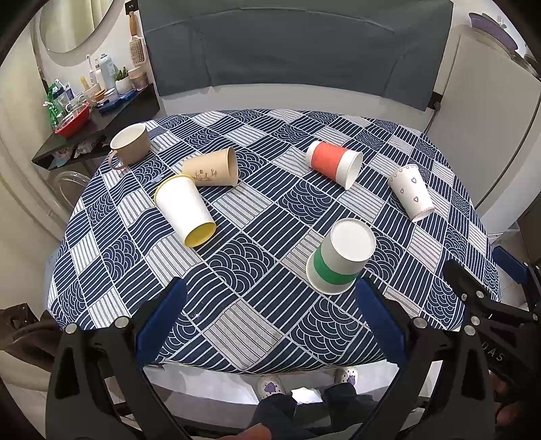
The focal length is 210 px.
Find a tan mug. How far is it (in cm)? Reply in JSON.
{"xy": [130, 145], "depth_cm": 35.7}
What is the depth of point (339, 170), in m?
0.325
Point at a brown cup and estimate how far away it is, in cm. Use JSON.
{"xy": [211, 168], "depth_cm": 31.6}
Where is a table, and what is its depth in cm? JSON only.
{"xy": [256, 325], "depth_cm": 23.4}
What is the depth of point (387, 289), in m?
0.258
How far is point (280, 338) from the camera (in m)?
0.224
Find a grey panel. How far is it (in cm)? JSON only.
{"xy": [290, 50], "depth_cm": 53.8}
